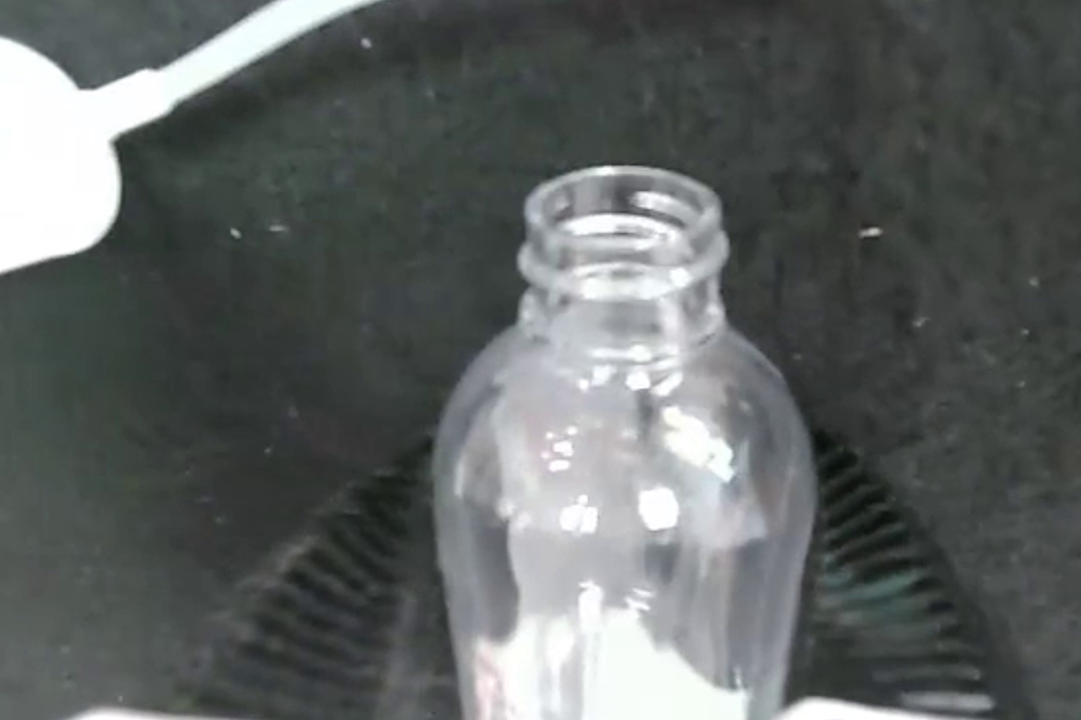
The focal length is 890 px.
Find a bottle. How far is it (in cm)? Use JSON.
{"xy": [626, 486], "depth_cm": 10.6}
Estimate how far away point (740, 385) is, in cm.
11.2
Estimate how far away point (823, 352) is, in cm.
11.8
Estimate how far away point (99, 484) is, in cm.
13.7
